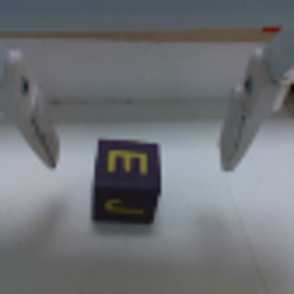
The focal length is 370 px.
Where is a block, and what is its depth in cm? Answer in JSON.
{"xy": [127, 187], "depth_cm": 18.5}
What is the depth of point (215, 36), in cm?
21.9
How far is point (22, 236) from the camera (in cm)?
19.6
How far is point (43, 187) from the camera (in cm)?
21.8
